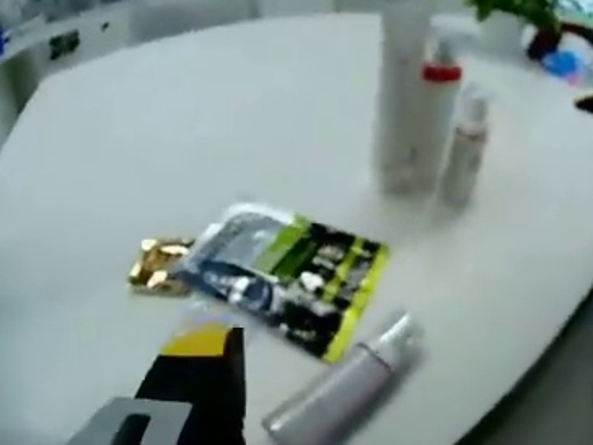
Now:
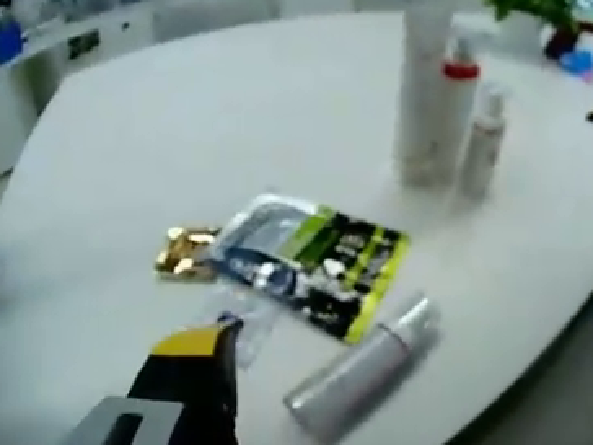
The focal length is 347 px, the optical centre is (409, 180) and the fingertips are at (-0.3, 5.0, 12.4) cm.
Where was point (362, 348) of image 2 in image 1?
[342, 369]
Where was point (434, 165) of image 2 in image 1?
[414, 172]
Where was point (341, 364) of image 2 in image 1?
[319, 385]
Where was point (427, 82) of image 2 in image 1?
[406, 85]
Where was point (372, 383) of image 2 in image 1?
[352, 406]
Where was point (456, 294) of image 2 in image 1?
[439, 308]
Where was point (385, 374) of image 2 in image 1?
[365, 395]
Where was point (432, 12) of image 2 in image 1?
[413, 11]
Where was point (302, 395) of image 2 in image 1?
[280, 417]
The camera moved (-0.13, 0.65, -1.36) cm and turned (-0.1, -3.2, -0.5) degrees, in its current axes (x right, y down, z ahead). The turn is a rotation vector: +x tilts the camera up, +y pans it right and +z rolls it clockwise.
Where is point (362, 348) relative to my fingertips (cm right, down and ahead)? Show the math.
Same point in image 1: (342, 369)
Lens distortion: too large to triangulate
Estimated depth ≈ 19.2 cm
Right of the camera ≈ -2.8 cm
Down from the camera ≈ 10.2 cm
Offset = (right, down, depth) - fingertips = (-2.8, 10.2, 19.2) - (-0.3, 5.0, 12.4) = (-2.5, 5.2, 6.8) cm
Would closing now pinch that exact spot? no
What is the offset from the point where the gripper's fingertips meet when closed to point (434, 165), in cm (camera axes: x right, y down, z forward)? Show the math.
Same point in image 1: (414, 172)
Lens distortion: small
Without the rotation = (414, 172) rotated by (0.1, 3.2, 0.5) degrees = (433, 172)
Parallax in y = 172 - 165 = 7 px, too small to triangulate
Estimated depth ≈ 37.5 cm
Right of the camera = (x - centre x) * depth / focal length = (434 - 409) * 37.5 / 347 = 2.7 cm
Down from the camera = (y - centre y) * depth / focal length = (165 - 180) * 37.5 / 347 = -1.6 cm
Offset = (right, down, depth) - fingertips = (2.7, -1.6, 37.5) - (-0.3, 5.0, 12.4) = (3.0, -6.6, 25.1) cm
Would closing now pinch that exact spot? no
